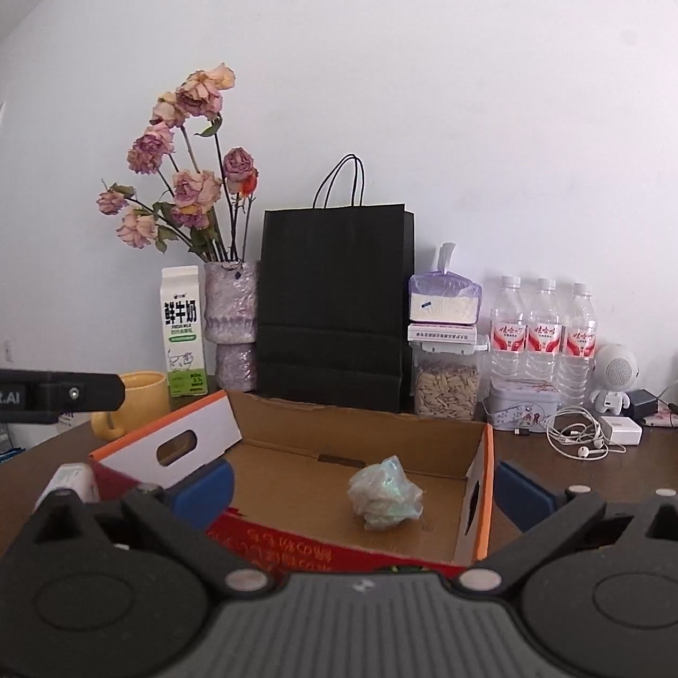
[INFO] the crumpled iridescent wrapper ball_width: 6 centimeters.
[INFO] range to the crumpled iridescent wrapper ball: 32 centimeters.
